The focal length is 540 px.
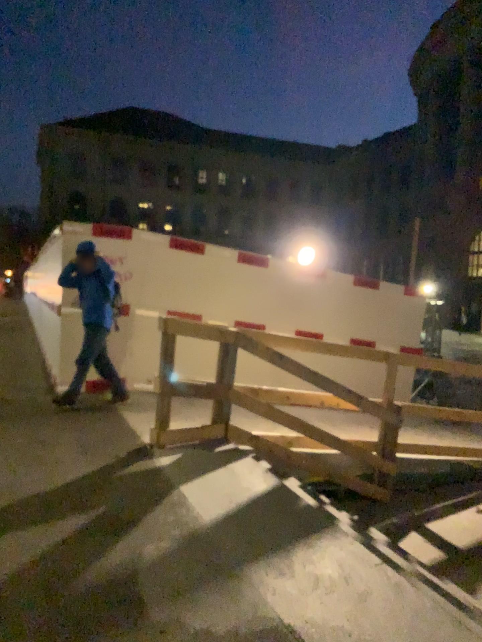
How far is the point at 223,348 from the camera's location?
4.70 metres

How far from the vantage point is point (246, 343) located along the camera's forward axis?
15.4 ft

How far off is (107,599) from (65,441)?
7.89ft

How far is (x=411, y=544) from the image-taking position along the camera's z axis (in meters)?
4.41

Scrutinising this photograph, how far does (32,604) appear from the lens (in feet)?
7.44

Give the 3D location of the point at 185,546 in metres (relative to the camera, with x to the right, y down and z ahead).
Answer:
(-0.28, 1.20, 2.78)

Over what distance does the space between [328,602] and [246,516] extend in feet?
2.95

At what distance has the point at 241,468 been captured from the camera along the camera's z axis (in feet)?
12.9

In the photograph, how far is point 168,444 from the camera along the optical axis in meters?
4.49

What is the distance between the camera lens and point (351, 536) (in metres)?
3.01

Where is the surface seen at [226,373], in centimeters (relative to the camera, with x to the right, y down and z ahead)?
(-12, 53, 475)

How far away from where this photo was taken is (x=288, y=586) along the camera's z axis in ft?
7.95

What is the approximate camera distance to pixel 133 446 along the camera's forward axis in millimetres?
4418

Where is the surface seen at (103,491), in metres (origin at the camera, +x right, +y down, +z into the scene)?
(-0.88, 1.15, 3.48)

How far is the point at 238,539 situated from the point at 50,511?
1.15m
